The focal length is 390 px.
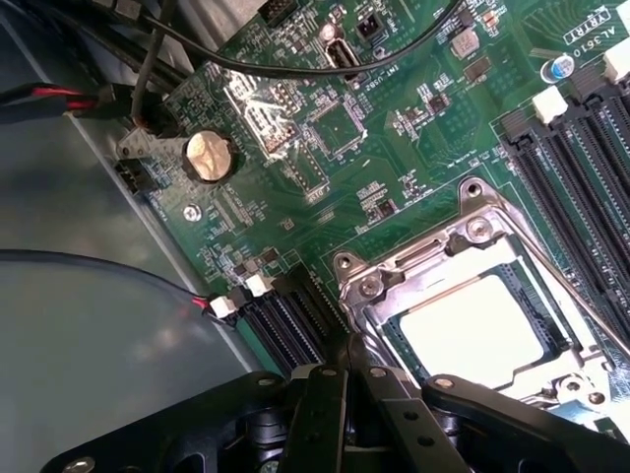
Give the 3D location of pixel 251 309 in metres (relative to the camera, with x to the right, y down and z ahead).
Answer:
(-0.026, 0.029, 0.162)

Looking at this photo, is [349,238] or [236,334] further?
[236,334]

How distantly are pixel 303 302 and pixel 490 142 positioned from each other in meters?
0.096

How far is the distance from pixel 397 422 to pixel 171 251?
0.423ft

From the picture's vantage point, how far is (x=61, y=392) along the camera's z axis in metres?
0.110

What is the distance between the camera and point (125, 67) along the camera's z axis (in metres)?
0.178

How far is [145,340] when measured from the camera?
14.2cm

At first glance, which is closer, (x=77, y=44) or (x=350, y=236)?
(x=350, y=236)

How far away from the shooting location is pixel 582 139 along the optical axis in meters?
0.124

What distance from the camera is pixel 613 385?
14.6 cm

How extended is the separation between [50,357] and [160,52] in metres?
0.133

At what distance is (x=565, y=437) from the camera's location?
79 millimetres

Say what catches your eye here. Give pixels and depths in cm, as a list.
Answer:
- processor socket (472, 231): 13.8 cm
- round coin battery (209, 155): 15.7 cm
- cpu (472, 330): 14.7 cm
- motherboard (325, 178): 15.3 cm

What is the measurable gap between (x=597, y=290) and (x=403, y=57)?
0.106 meters

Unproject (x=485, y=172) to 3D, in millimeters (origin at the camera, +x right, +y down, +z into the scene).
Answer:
(61, -24, 138)

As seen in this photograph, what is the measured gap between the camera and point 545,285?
0.140m

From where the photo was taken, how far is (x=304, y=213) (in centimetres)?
15.9

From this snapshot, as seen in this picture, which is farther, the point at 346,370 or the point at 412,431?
the point at 346,370
